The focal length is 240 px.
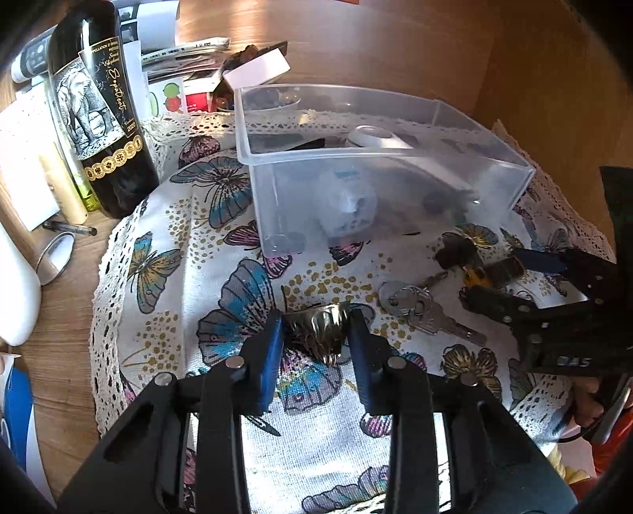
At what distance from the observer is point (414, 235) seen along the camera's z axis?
0.174 metres

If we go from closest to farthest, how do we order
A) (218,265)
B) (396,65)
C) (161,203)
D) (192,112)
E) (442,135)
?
(218,265)
(161,203)
(192,112)
(442,135)
(396,65)

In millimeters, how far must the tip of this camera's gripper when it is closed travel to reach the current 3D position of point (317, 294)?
15

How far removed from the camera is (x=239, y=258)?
14.8 centimetres

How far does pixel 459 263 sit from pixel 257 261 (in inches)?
5.78

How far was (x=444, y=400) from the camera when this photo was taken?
0.198 ft

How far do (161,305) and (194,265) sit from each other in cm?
3.4

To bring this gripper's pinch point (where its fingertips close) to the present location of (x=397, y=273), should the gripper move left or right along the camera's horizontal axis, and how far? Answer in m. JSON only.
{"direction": "right", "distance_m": 0.053}

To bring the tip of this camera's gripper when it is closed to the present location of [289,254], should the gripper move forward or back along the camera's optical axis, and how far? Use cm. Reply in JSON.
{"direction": "forward", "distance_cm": 2.2}

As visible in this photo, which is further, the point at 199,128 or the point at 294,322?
the point at 199,128

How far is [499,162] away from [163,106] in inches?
12.04

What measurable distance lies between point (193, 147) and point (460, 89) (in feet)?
1.628

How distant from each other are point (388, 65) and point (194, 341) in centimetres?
44.2

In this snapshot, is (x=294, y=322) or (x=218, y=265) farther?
(x=218, y=265)

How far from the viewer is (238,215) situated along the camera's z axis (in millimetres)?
171

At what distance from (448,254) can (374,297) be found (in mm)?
76

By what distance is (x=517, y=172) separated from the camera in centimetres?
14.8

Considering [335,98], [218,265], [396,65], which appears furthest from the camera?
[396,65]

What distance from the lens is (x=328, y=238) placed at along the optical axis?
0.515 ft

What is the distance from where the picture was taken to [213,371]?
7.0 cm

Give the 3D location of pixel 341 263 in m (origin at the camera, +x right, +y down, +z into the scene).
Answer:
(0.015, 0.005, 0.152)

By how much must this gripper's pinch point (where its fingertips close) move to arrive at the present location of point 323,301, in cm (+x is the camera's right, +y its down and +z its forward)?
(0.4, -0.9, 0.6)

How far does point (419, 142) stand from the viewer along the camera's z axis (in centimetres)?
29.8

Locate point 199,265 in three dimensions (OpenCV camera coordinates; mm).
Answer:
(-74, 6, 141)

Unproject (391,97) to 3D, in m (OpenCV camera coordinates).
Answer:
(0.085, -0.182, 0.226)

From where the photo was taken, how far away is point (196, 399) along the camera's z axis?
0.063m

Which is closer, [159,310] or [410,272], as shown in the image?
[159,310]
